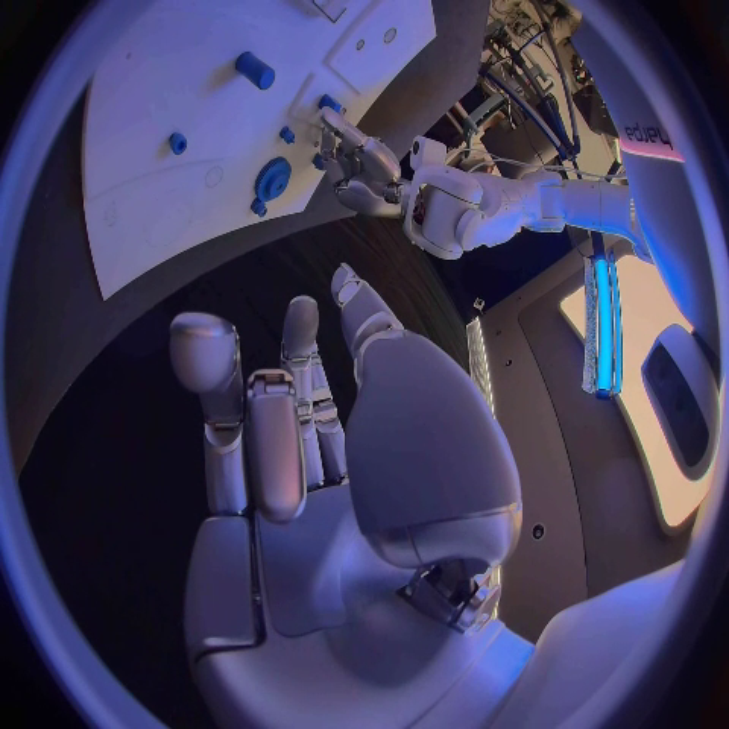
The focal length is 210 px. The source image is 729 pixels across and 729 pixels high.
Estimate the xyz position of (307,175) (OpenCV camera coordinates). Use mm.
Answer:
(-92, -271, 303)

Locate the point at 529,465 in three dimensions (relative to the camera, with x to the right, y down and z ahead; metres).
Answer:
(1.248, 0.597, 1.126)

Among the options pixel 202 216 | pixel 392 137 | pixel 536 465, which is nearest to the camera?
pixel 202 216

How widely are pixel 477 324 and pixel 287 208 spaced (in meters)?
2.890

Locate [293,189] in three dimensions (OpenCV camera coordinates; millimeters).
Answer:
(-116, -251, 306)

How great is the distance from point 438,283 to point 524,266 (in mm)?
1258

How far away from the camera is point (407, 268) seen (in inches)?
78.04

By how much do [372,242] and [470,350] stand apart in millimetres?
1685

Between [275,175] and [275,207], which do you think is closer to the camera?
[275,175]

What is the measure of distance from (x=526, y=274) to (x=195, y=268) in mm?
3256

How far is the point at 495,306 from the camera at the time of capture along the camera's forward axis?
2452 millimetres

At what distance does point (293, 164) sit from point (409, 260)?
2.038m

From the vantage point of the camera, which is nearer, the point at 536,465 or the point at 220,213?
the point at 220,213

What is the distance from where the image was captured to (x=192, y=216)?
16.9cm

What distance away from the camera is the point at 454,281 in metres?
2.613

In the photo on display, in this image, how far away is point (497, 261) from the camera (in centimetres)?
225.2

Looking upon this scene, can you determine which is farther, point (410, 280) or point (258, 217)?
point (410, 280)

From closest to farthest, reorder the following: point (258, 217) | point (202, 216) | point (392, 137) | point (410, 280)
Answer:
point (202, 216) → point (258, 217) → point (392, 137) → point (410, 280)

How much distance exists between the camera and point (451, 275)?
2597mm

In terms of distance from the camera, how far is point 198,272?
0.255 meters

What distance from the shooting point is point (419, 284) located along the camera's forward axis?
80.73 inches

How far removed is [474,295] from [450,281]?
0.387 meters

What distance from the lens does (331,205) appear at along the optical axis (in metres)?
0.502
